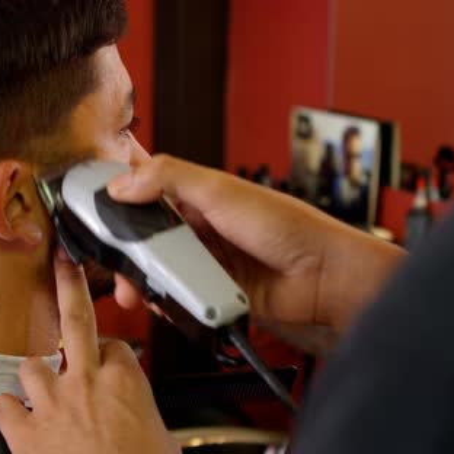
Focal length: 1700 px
Measure longest side of the electric hair clipper located at (152,256). Answer in cm. No need to be exact. Number only. -> 22
How wide does the hand have to open to take the electric hair clipper located at (152,256), in cm? No need to be exact. Number only. -> 5
